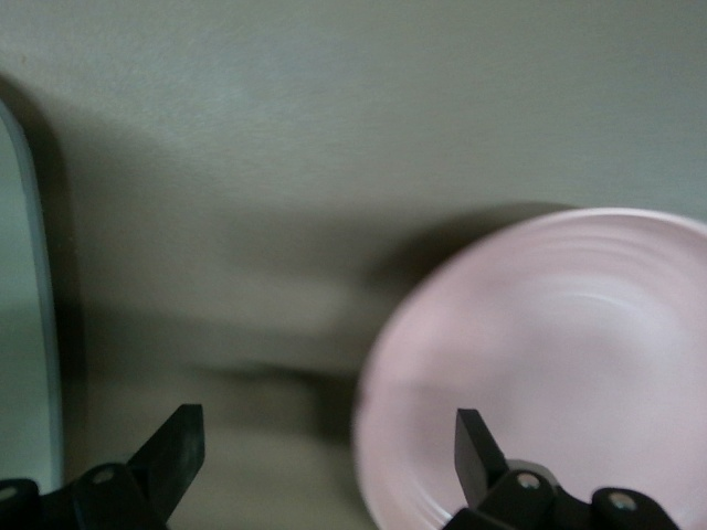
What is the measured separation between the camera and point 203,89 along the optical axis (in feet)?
0.584

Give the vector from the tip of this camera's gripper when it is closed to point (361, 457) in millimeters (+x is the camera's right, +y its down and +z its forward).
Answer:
(13, 27, 38)

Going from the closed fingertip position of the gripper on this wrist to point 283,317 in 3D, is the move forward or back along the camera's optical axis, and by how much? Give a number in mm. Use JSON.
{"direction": "forward", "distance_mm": 33}

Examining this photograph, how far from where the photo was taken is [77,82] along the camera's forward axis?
0.176 metres

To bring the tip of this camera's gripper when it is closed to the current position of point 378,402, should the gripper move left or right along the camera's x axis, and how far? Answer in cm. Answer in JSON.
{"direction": "right", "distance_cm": 2.0}

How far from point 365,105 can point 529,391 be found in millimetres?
153

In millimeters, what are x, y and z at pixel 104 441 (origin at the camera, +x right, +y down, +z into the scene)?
(-123, 84, 207)

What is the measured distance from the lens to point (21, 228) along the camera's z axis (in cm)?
16.0

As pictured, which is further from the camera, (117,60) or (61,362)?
(61,362)

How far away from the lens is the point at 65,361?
0.200 m

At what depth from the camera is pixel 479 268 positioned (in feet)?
0.631

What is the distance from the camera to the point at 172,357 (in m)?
0.200

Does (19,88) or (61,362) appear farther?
(61,362)

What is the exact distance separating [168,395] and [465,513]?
163 millimetres

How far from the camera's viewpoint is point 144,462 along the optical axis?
0.116 metres

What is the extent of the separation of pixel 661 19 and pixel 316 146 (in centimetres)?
15.1

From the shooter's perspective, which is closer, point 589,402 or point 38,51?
point 38,51

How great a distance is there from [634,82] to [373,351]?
0.163 metres

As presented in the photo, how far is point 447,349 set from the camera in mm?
201

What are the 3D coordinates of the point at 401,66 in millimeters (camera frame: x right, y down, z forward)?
(19, -85, 178)

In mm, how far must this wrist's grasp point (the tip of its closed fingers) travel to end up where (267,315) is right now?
61

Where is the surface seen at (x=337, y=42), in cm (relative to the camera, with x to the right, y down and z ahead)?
(-0.8, -9.4, 17.5)

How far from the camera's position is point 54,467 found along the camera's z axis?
7.41 inches

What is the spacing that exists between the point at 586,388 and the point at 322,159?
16.5cm

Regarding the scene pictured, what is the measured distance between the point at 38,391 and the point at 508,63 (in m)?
0.236
